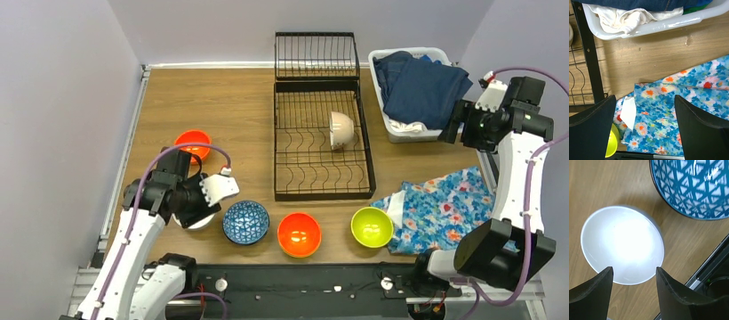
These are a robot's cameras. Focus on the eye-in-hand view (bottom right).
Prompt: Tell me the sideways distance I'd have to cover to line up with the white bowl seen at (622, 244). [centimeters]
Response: That's 2.4 cm to the left.

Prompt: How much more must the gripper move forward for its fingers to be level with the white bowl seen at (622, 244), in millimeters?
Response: I'd say 93 mm.

